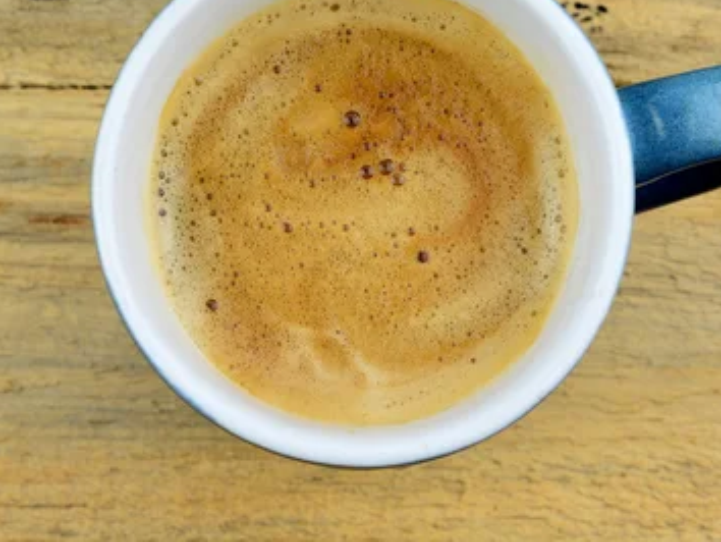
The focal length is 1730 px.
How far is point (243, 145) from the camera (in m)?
0.312
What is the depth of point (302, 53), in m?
0.314
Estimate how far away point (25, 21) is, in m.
0.334
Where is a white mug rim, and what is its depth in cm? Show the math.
Pixel: (361, 443)
Edge pixels: (104, 121), (622, 272)
Apparent size = √((622 - 104)² + (272 - 121)²) = 540 px
Real size ≈ 8.8 cm
Depth = focal length · real size / apparent size = 1730 · 8.8 / 540 = 28.2 cm
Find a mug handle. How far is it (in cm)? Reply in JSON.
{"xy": [707, 129], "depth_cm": 27.8}
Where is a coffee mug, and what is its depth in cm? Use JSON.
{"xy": [587, 100], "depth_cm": 28.4}
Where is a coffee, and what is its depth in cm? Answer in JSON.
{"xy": [361, 204], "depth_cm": 30.8}
